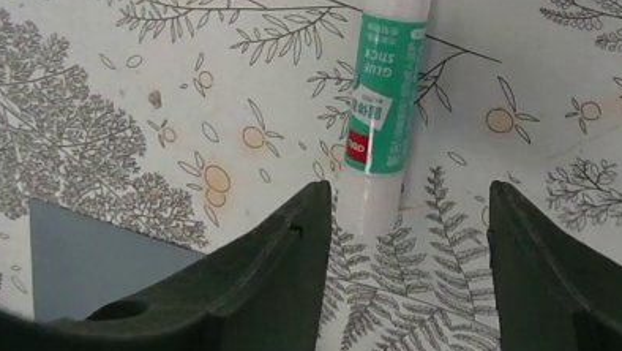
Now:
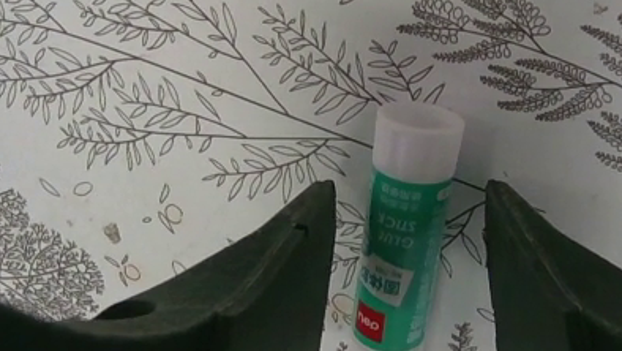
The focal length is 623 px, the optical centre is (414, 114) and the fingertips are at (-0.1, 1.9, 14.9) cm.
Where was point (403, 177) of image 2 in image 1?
[384, 17]
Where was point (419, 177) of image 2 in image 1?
[397, 17]
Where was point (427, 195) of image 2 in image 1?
[403, 31]
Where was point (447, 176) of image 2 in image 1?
[421, 19]
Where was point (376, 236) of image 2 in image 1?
[363, 69]
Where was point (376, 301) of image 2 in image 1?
[362, 125]
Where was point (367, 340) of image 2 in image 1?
[354, 163]
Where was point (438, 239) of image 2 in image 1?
[412, 74]
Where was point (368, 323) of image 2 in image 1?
[356, 147]
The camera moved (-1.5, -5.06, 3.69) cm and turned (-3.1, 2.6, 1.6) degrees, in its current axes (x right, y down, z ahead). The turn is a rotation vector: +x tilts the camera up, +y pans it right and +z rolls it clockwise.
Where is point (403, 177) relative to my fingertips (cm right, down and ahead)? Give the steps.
In image 1: (384, 17)
Lens distortion: small
With the camera's turn undone = (384, 17) rotated by (3.1, -2.6, -1.6) degrees = (352, -17)
Parallax in y = -17 - 177 = -194 px
Pixels from centre = -17 - 114 = -131 px
Depth = (focal length × move down - pixels from centre × move ahead) / parallax = (623 × (-5.06) - (-131) × 3.69) / (-194) = (-3152.38 - (-483.39)) / (-194) = -2668.99 / (-194) = 13.8 cm
Right of the camera = (x - centre x) × depth / focal length = (403 - 414) × 13.8 / 623 = -0.2 cm
Down from the camera = (y - centre y) × depth / focal length = (177 - 114) × 13.8 / 623 = 1.4 cm
Offset = (right, down, depth) - fingertips = (-0.2, 1.4, 13.8) - (-0.1, 1.9, 14.9) = (-0.1, -0.5, -1.1) cm
Between the fingers? maybe
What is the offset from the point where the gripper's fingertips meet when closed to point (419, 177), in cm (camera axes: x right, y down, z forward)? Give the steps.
In image 1: (397, 17)
Lens distortion: small
With the camera's turn undone = (397, 17) rotated by (3.1, -2.6, -1.6) degrees = (365, -17)
Parallax in y = -17 - 177 = -194 px
Pixels from centre = -17 - 114 = -131 px
Depth = (focal length × move down - pixels from centre × move ahead) / parallax = (623 × (-5.06) - (-131) × 3.69) / (-194) = (-3152.38 - (-483.39)) / (-194) = -2668.99 / (-194) = 13.8 cm
Right of the camera = (x - centre x) × depth / focal length = (419 - 414) × 13.8 / 623 = 0.1 cm
Down from the camera = (y - centre y) × depth / focal length = (177 - 114) × 13.8 / 623 = 1.4 cm
Offset = (right, down, depth) - fingertips = (0.1, 1.4, 13.8) - (-0.1, 1.9, 14.9) = (0.2, -0.5, -1.1) cm
Between the fingers? maybe
